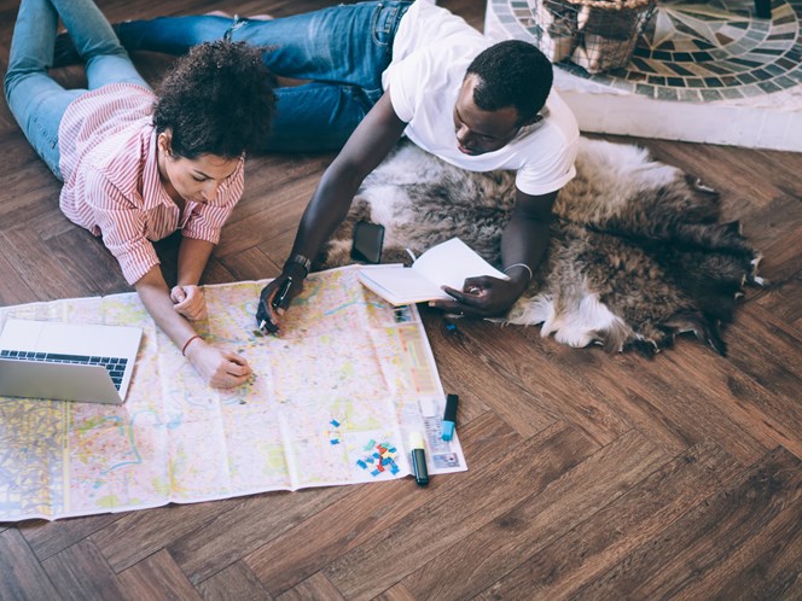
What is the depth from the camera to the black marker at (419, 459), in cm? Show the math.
Edges: (415, 432), (422, 487)
True span parallel to the image plane ≈ 10.3 cm
Apparent span = √((422 − 415)² + (487 − 432)²) = 55 px
Focal length ≈ 1060 px
Distance from the camera = focal length × true span ÷ apparent span = 1060 × 10.3 ÷ 55 = 198.5 cm
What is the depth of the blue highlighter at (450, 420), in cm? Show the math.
Edges: (451, 393), (447, 441)
True span parallel to the image plane ≈ 9.4 cm
Apparent span = √((451 − 447)² + (441 − 393)²) = 48 px
Distance from the camera = focal length × true span ÷ apparent span = 1060 × 9.4 ÷ 48 = 207.6 cm
